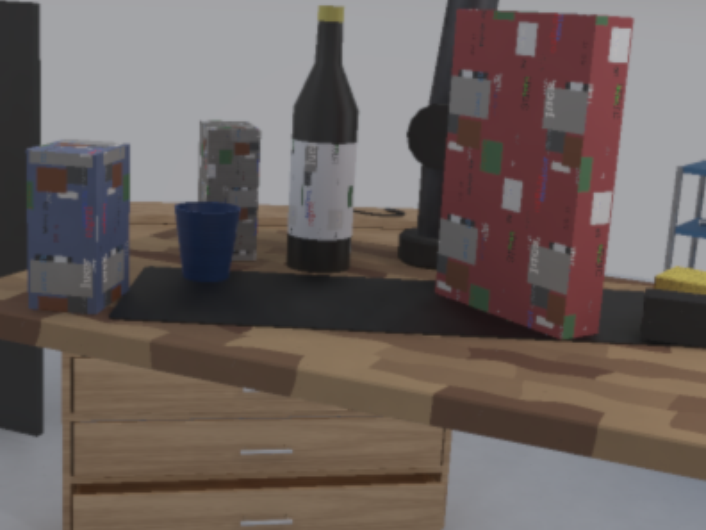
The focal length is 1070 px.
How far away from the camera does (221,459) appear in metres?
2.48

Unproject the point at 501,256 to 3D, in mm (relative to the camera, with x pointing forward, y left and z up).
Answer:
(1076, -150, 9)

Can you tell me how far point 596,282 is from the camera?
3.374 ft

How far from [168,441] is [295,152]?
54.12 inches

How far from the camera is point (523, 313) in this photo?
1.06 m

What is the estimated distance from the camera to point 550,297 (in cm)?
102.6

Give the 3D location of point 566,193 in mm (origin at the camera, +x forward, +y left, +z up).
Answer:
(998, -200, 67)

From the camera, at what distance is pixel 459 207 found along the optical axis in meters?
1.12

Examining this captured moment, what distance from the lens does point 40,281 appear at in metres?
1.01

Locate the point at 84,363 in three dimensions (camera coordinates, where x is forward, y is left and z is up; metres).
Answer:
(2.362, 0.590, -0.216)

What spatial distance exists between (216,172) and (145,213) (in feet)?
3.74

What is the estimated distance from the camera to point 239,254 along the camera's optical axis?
50.00 inches

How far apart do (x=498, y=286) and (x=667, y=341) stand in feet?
0.57

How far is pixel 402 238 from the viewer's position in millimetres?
1309

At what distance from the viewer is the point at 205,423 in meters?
2.45

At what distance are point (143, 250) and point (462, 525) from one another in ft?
5.28
